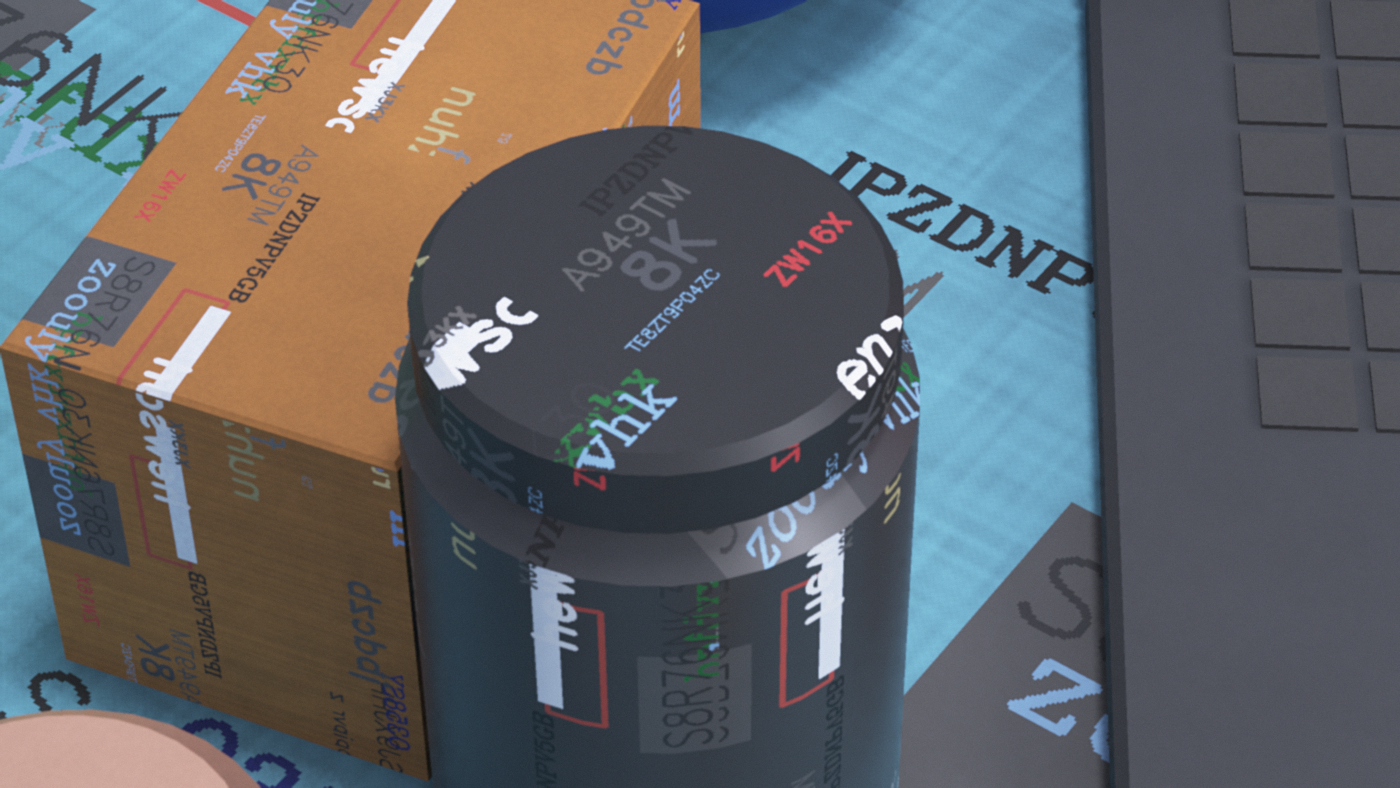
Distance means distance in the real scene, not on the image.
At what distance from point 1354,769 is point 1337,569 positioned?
0.040 meters

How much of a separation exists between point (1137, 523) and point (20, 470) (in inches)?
7.44

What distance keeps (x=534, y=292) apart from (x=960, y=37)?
231 mm

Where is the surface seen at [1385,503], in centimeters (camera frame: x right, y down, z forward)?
(11.2, 1.8, 57.3)

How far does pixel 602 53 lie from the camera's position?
1.830 feet

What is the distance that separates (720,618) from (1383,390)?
0.577 feet

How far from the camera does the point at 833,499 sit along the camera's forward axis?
45.8 centimetres

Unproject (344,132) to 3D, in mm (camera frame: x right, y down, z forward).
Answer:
(-55, -41, 545)

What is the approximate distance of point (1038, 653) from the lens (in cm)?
56.7

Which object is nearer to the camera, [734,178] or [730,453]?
[730,453]

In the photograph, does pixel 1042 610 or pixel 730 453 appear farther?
pixel 1042 610

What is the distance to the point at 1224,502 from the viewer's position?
57.3 centimetres

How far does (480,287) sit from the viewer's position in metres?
0.461

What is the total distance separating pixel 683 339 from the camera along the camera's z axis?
0.454 m

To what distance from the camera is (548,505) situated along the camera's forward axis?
44.9 cm

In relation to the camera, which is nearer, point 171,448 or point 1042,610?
point 171,448

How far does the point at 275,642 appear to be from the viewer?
0.539m

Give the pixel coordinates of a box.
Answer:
[289,345]
